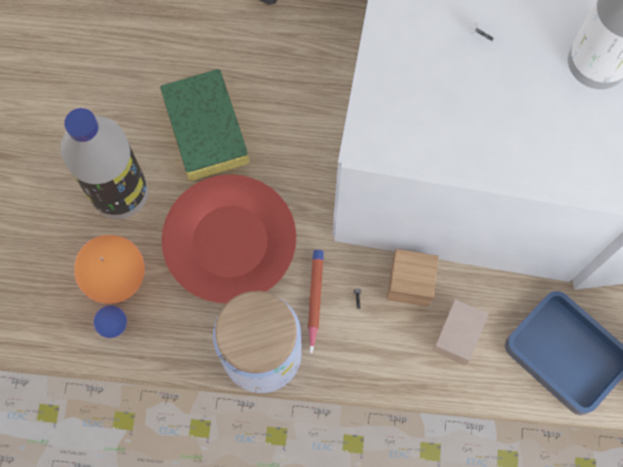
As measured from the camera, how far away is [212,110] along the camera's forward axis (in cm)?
107.5

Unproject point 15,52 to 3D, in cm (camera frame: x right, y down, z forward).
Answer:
(-35.4, -21.7, 113.2)

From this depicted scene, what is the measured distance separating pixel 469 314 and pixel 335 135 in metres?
0.262

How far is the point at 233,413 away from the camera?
188.9 centimetres

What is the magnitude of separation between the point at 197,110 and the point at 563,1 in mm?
417

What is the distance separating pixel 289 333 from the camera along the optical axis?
0.902 metres

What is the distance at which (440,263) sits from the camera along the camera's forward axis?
1.056 meters

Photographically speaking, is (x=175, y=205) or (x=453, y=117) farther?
(x=175, y=205)

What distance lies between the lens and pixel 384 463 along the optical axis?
6.105ft

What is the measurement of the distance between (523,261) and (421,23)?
0.284m

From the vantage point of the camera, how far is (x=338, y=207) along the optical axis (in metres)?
0.952

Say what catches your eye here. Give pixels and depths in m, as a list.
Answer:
- ball (110,321): 1.000 m
- bottle (103,163): 0.933 m

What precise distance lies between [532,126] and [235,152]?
1.149ft

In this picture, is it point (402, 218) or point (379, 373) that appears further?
point (379, 373)

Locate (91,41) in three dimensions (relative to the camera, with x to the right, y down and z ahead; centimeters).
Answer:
(-26.4, -23.0, 113.6)

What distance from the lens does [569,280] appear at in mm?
1045

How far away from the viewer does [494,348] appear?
1027 millimetres

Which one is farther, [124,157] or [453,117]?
[124,157]
